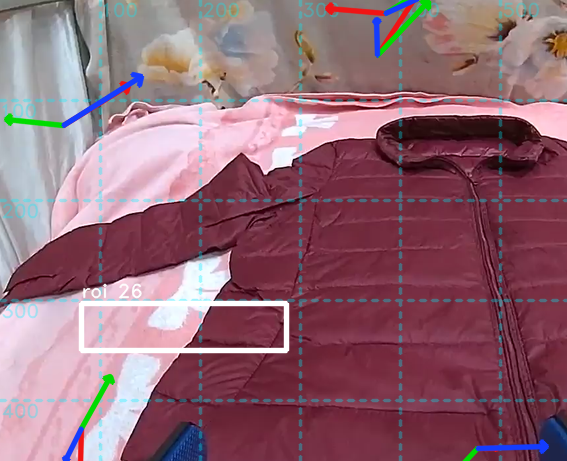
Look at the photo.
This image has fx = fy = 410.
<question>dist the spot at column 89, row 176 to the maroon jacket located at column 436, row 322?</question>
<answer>Around 25.6 inches.</answer>
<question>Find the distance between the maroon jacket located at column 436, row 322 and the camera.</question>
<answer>Close to 10.9 inches.</answer>
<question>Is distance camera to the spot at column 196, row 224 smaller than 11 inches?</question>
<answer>no</answer>
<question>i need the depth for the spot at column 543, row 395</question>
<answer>7.5 inches or so.</answer>
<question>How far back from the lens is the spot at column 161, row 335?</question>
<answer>Roughly 14.1 inches from the viewpoint.</answer>
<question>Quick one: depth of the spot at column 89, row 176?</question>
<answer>I'd estimate 27.1 inches.</answer>
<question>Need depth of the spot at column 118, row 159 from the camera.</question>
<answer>26.5 inches or so.</answer>
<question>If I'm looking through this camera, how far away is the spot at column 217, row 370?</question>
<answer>Roughly 11.3 inches from the viewpoint.</answer>
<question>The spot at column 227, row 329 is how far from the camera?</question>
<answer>It's roughly 12.9 inches from the lens.</answer>
